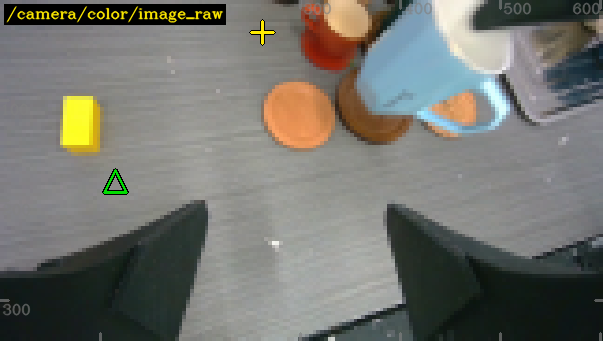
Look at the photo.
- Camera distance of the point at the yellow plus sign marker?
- Roughly 39.8 cm from the viewpoint.
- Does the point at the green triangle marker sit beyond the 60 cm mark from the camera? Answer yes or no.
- no
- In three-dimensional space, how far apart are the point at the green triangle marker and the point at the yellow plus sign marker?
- About 25.2 cm apart.
